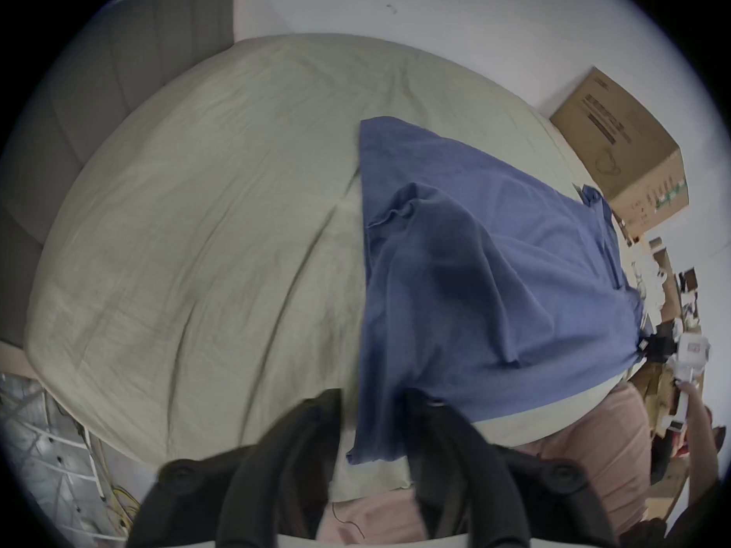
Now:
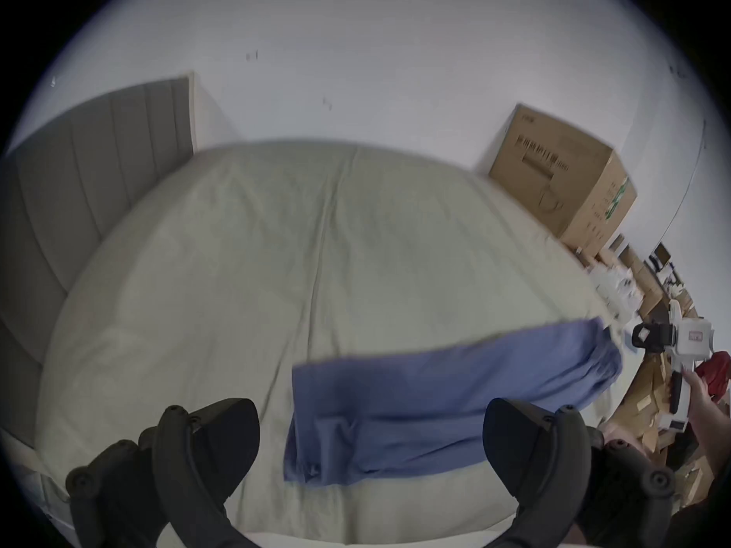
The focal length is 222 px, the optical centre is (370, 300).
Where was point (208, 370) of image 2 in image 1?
[252, 182]
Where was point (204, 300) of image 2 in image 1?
[257, 124]
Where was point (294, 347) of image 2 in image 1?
[369, 169]
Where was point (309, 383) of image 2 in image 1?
[385, 205]
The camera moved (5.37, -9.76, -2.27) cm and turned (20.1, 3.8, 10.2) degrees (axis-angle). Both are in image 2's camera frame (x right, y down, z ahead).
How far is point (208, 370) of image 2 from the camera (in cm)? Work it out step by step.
Match in image 1: (252, 182)
Lens distortion: too large to triangulate
Estimated depth: about 18.8 cm
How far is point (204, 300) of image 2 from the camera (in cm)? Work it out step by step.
Match in image 1: (257, 124)
Lens distortion: too large to triangulate
Estimated depth: about 23.6 cm
